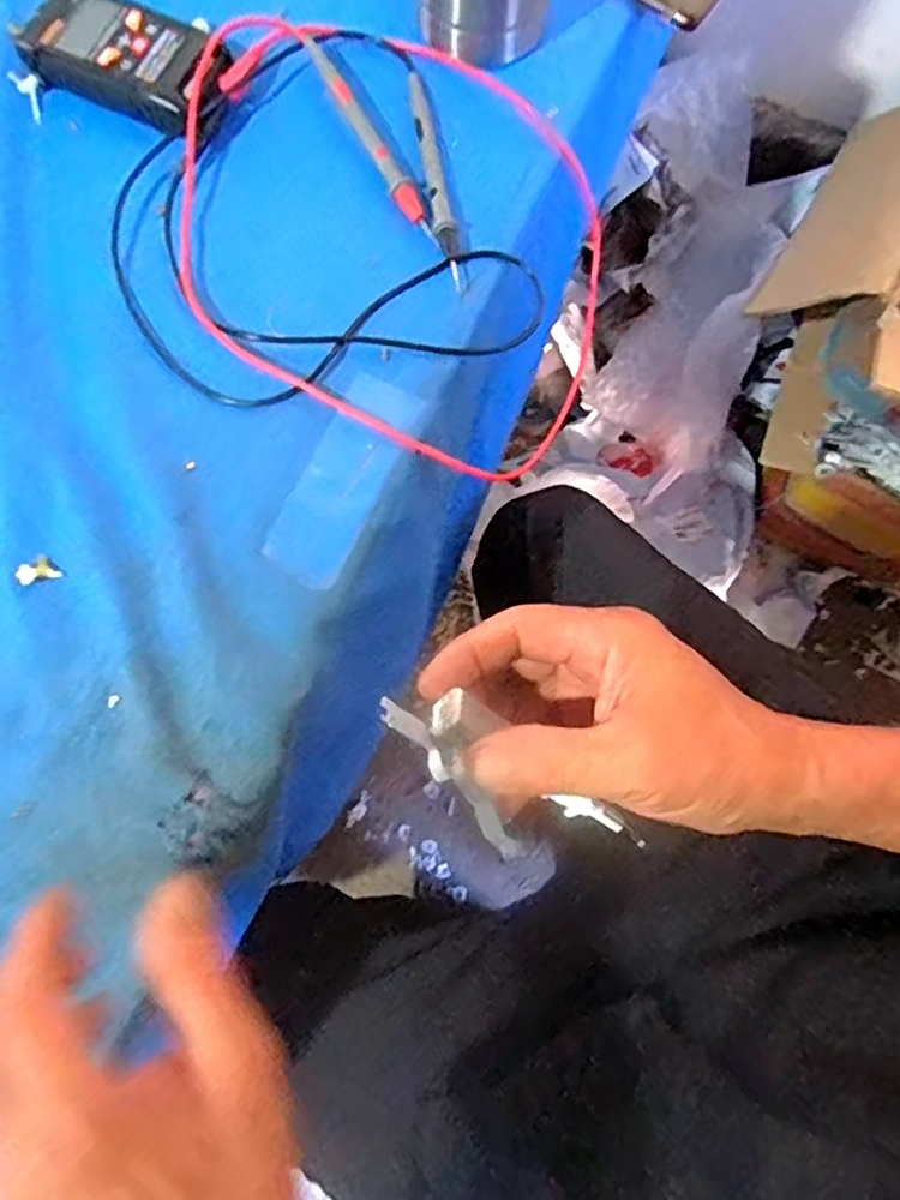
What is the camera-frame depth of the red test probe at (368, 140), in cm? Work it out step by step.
Opposite edges: (312, 39), (427, 228)
Real size across the line of sight ≈ 12.7 cm
Size in pixels = √((427 − 312)² + (228 − 39)²) = 221 px
Focal length ≈ 750 px
Distance = focal length × real size ÷ size in pixels = 750 × 12.7 ÷ 221 = 43.1 cm
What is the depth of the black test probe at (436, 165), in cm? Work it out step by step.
Opposite edges: (418, 73), (454, 280)
Real size across the line of sight ≈ 12.1 cm
Size in pixels = √((454 − 418)² + (280 − 73)²) = 210 px
Distance = focal length × real size ÷ size in pixels = 750 × 12.1 ÷ 210 = 43.2 cm
